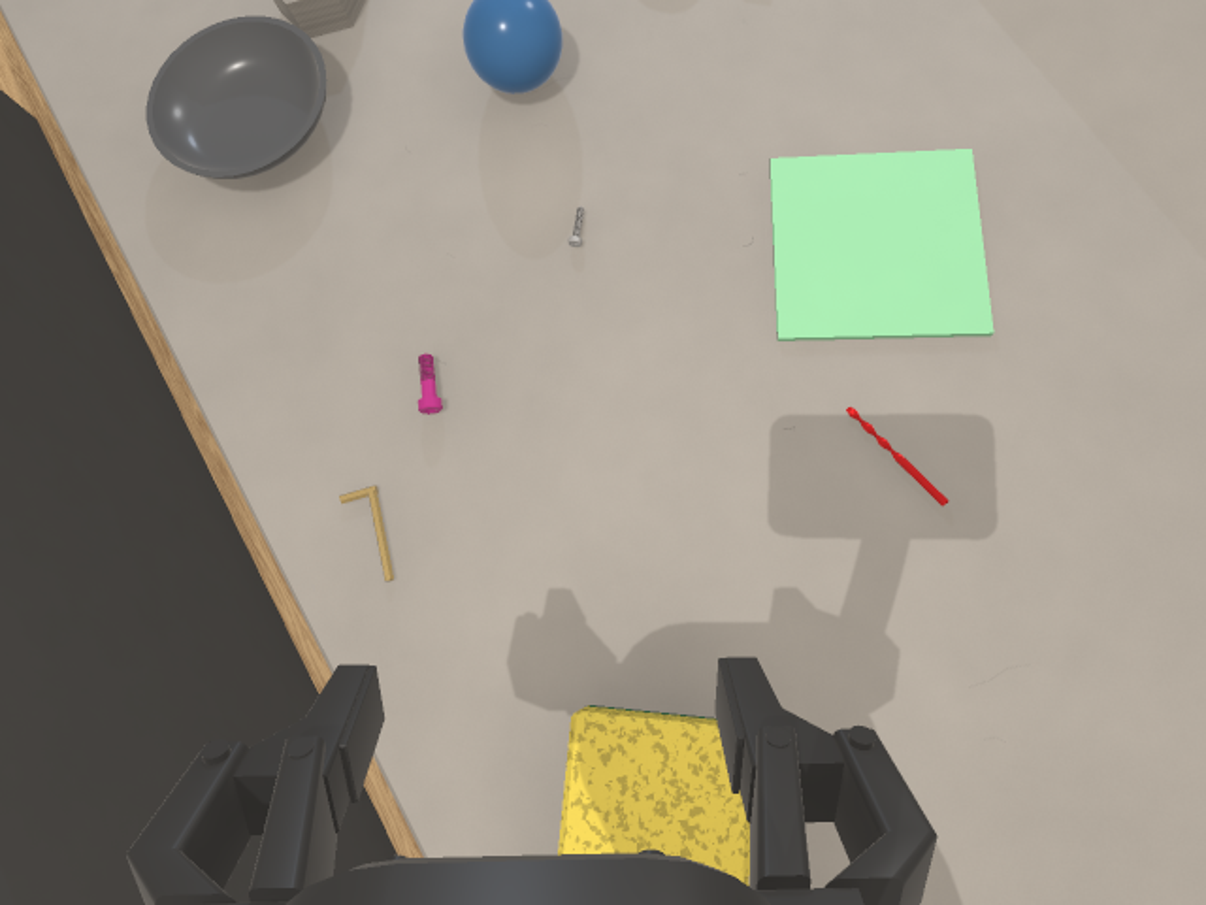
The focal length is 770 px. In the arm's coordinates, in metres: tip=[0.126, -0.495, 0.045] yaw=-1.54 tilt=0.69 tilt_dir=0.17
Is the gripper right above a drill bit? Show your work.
Drill bit: pixel (899, 459)
Spot straight below the gripper: (602, 673)
Error right in the picture ≈ 0.110 m
Error up in the picture ≈ 0.073 m
Picture right, in the arm's axes = (cos(yaw), sin(yaw)) = (cos(-1.54), sin(-1.54)) = (0.031, -1.000)
Picture up, in the arm's axes = (-sin(yaw), cos(yaw)) = (1.000, 0.031)
Move = error right × picture right + error up × picture up = 0.110 × (0.031, -1.000) + 0.073 × (1.000, 0.031) = (0.076, -0.108) m
Goal = tip + move = (0.126, -0.495) + (0.076, -0.108) = (0.202, -0.603) m
Length of the move = √(0.076² + (-0.108)²) = 0.132 m
Lined up (within 0.02 m)? 0.132 ≥ 0.02, so no
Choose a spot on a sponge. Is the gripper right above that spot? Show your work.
Sponge: pixel (651, 789)
Spot straight below the gripper: (602, 673)
Error right in the picture ≈ 0.018 m
Error up in the picture ≈ -0.034 m
Picture right, in the arm's axes = (cos(yaw), sin(yaw)) = (cos(-1.54), sin(-1.54)) = (0.031, -1.000)
Picture up, in the arm's axes = (-sin(yaw), cos(yaw)) = (1.000, 0.031)
Move = error right × picture right + error up × picture up = 0.018 × (0.031, -1.000) + (-0.034) × (1.000, 0.031) = (-0.033, -0.019) m
Goal = tip + move = (0.126, -0.495) + (-0.033, -0.019) = (0.093, -0.514) m
Length of the move = √((-0.033)² + (-0.019)²) = 0.038 m
Lined up (within 0.02 m)? 0.038 ≥ 0.02, so no
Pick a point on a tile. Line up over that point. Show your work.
Tile: pixel (879, 247)
Spot straight below the gripper: (602, 673)
Error right in the picture ≈ 0.112 m
Error up in the picture ≈ 0.158 m
Picture right, in the arm's axes = (cos(yaw), sin(yaw)) = (cos(-1.54), sin(-1.54)) = (0.031, -1.000)
Picture up, in the arm's axes = (-sin(yaw), cos(yaw)) = (1.000, 0.031)
Move = error right × picture right + error up × picture up = 0.112 × (0.031, -1.000) + 0.158 × (1.000, 0.031) = (0.161, -0.107) m
Goal = tip + move = (0.126, -0.495) + (0.161, -0.107) = (0.287, -0.602) m
Length of the move = √(0.161² + (-0.107)²) = 0.193 m
Lined up to begin with (within 0.02 m)? 0.193 ≥ 0.02, so no
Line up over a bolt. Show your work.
Bolt: pixel (428, 387)
Spot straight below the gripper: (602, 673)
Error right in the picture ≈ -0.065 m
Error up in the picture ≈ 0.108 m
Picture right, in the arm's axes = (cos(yaw), sin(yaw)) = (cos(-1.54), sin(-1.54)) = (0.031, -1.000)
Picture up, in the arm's axes = (-sin(yaw), cos(yaw)) = (1.000, 0.031)
Move = error right × picture right + error up × picture up = -0.065 × (0.031, -1.000) + 0.108 × (1.000, 0.031) = (0.106, 0.068) m
Goal = tip + move = (0.126, -0.495) + (0.106, 0.068) = (0.232, -0.427) m
Length of the move = √(0.106² + 0.068²) = 0.126 m
Lined up to begin with (within 0.02 m)? 0.126 ≥ 0.02, so no
